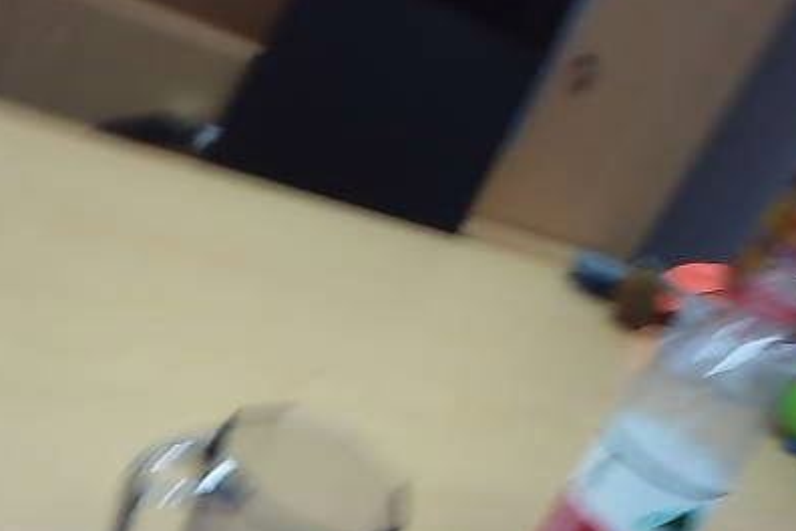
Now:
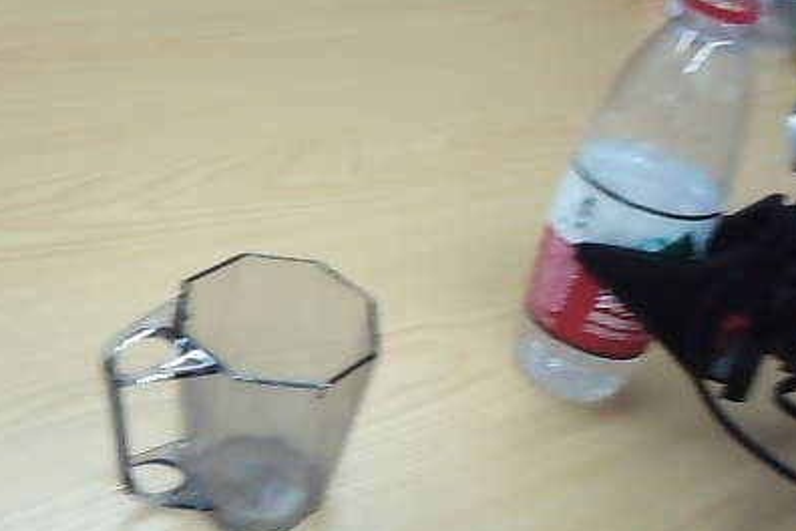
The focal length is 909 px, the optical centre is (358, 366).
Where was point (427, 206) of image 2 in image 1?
[425, 453]
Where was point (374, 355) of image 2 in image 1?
out of view
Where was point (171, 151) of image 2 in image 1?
[198, 343]
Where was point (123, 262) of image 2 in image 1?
[130, 424]
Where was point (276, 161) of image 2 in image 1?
[292, 378]
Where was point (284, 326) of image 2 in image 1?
[293, 504]
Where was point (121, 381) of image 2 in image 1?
[131, 505]
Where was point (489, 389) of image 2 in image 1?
out of view
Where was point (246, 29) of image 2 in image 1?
[286, 266]
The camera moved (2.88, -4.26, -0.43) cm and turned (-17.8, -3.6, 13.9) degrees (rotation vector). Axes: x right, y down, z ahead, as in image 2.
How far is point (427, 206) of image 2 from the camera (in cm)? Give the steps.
In image 1: (425, 453)
Lens distortion: small
Without the rotation = (425, 453) rotated by (17.8, 3.6, -13.9) degrees = (469, 143)
Shift in y = 143 - 206 = -63 px
Pixels from centre = 143 - 366 = -223 px
Depth = (focal length · move down - pixels from centre · move ahead) / shift = (909 · (-4.26) - (-223) · (-0.43)) / (-63) = (-3872.34 - 95.89) / (-63) = -3968.23 / (-63) = 63.0 cm
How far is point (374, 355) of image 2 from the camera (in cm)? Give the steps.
In image 1: out of view, so can't triangulate
Depth ≈ 34.7 cm
